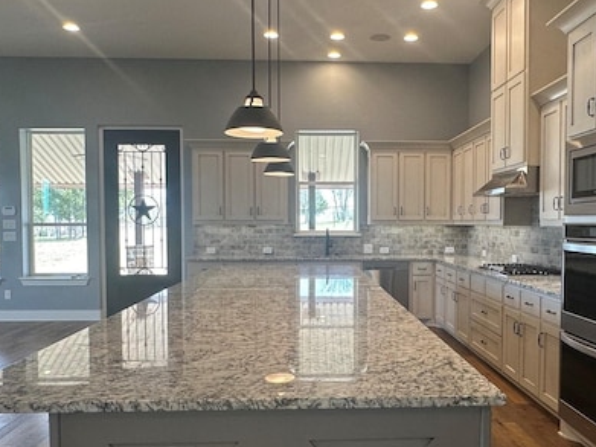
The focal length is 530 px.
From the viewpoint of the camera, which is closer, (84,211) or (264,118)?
(264,118)

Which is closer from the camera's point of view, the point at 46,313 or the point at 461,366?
the point at 461,366

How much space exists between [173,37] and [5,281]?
3882mm

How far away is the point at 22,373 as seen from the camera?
1.48 meters

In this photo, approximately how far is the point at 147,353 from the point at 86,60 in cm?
632

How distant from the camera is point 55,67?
23.2 ft

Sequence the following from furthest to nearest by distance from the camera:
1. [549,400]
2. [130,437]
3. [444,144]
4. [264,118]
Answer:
[444,144]
[549,400]
[264,118]
[130,437]

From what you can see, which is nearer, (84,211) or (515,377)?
(515,377)

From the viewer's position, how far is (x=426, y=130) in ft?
22.8

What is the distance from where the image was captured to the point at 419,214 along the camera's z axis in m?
6.58

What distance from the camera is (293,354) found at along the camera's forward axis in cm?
164

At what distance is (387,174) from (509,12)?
2.56 meters

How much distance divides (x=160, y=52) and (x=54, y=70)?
149 centimetres

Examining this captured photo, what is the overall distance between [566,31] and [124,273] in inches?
232

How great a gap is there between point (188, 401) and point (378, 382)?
1.59 feet

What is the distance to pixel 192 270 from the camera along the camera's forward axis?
21.8 ft

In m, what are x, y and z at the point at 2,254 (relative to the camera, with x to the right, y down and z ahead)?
(-3.87, 0.41, 7.17)

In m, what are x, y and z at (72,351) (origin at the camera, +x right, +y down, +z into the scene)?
(-0.72, 0.42, 1.73)

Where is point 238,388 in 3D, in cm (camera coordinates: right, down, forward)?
(-15, 42, 134)

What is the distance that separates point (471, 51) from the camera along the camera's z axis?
6367 millimetres

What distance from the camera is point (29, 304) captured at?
23.4 ft

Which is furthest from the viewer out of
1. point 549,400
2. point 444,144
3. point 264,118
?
point 444,144

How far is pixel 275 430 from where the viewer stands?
131cm
